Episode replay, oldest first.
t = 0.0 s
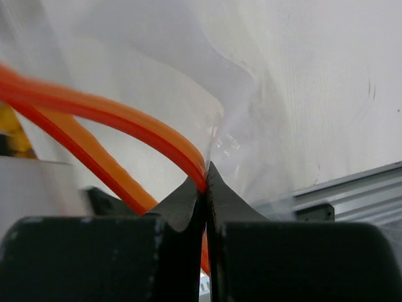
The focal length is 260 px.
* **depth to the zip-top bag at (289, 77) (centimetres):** 36.7
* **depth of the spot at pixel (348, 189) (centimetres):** 44.5
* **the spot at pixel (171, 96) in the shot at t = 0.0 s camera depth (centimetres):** 35.2
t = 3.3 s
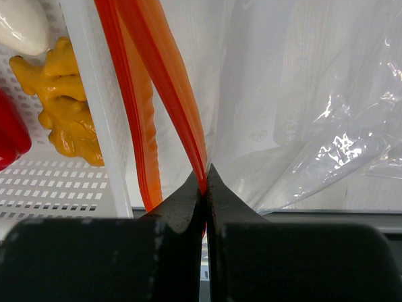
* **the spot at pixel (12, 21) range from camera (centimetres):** 20.7
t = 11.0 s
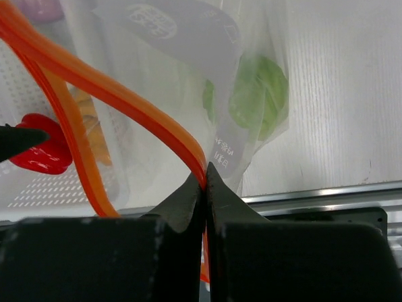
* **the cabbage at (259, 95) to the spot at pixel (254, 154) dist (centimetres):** 9.2
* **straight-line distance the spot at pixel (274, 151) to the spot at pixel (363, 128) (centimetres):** 12.3
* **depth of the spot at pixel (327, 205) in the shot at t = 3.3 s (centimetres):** 32.7
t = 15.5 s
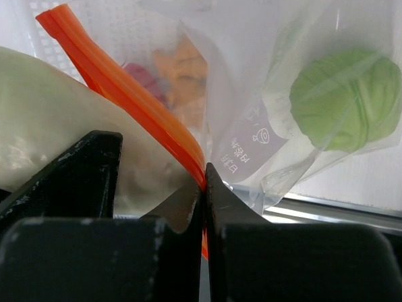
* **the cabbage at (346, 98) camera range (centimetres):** 28.7
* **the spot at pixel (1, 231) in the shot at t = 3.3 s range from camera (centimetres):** 25.0
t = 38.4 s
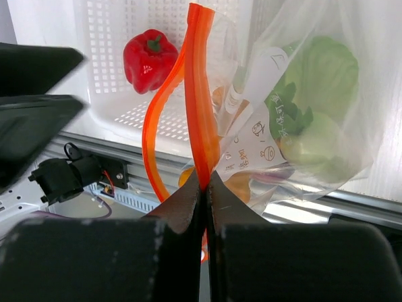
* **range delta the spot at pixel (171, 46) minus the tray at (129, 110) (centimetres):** -6.4
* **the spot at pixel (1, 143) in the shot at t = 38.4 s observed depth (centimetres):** 16.1
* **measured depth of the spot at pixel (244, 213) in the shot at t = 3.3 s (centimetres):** 7.9
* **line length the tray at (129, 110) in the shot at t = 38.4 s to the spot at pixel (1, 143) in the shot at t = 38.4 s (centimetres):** 27.2
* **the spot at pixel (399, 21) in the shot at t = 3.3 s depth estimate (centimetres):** 21.8
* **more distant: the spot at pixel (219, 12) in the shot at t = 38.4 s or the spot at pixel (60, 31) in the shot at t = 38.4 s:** spot at pixel (60, 31) in the shot at t = 38.4 s
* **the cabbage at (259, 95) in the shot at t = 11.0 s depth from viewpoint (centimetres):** 34.5
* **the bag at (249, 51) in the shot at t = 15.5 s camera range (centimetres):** 31.2
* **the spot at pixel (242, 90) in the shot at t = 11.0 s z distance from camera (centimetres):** 34.3
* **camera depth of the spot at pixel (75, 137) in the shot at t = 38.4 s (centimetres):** 68.1
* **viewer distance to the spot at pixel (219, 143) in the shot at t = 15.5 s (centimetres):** 35.0
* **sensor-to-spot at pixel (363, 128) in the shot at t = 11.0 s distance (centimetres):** 35.1
